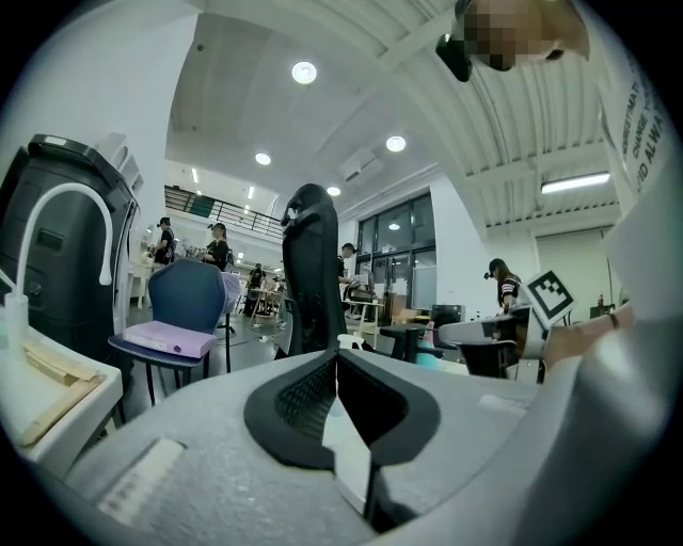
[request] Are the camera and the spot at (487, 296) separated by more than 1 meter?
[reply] Yes
